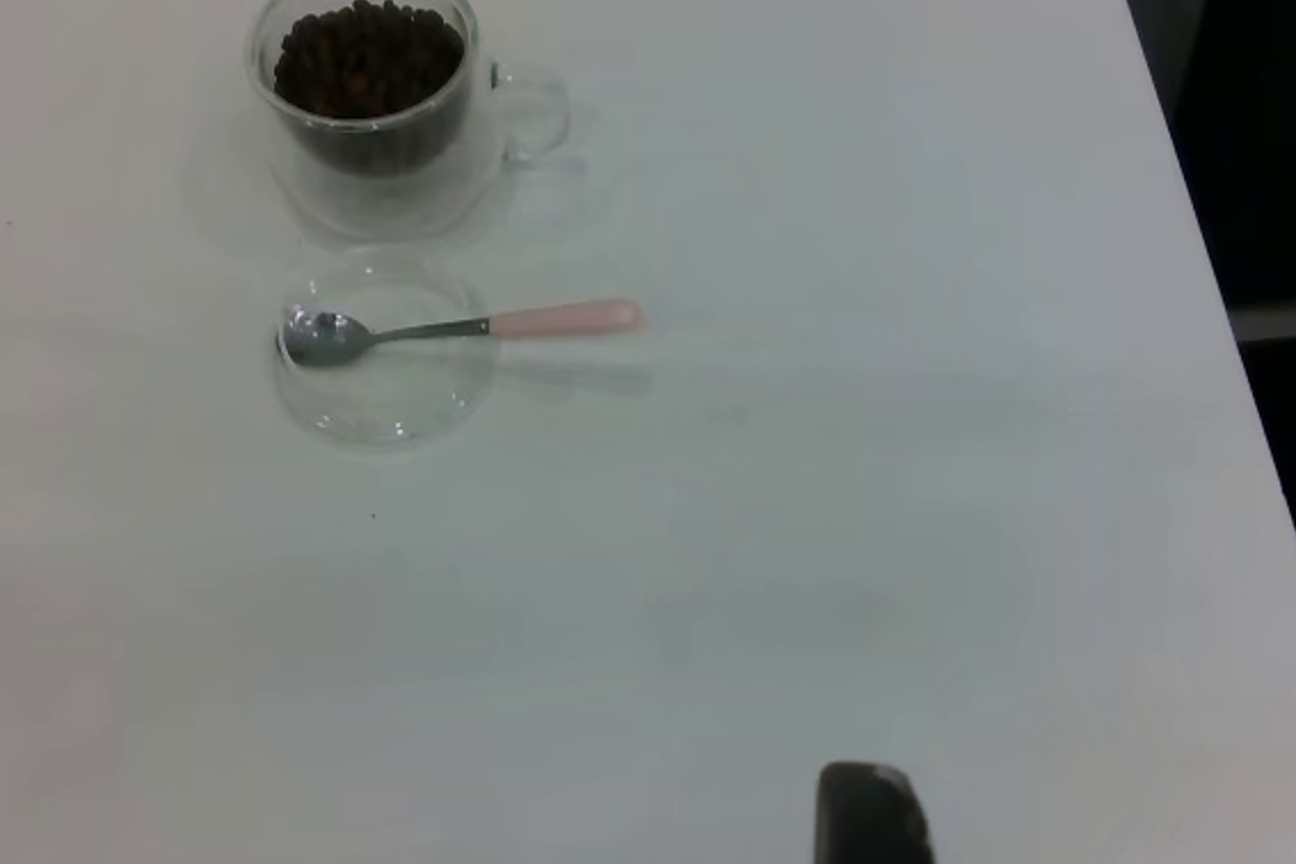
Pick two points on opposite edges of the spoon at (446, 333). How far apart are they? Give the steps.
True size ≈ 13.8 cm
Opposite edges: (282, 337), (629, 330)
Size in the image = √((629 - 282)² + (337 - 330)²) = 347 px
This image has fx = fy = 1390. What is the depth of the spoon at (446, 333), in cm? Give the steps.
Distance from the camera = focal length × true size / size in the image = 1390 × 13.8 / 347 = 55.3 cm
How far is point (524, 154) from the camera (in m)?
0.600
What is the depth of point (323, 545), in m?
0.510
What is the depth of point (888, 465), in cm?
52.6
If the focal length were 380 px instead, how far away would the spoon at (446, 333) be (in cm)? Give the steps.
Distance from the camera = focal length × true size / size in the image = 380 × 13.8 / 347 = 15.1 cm
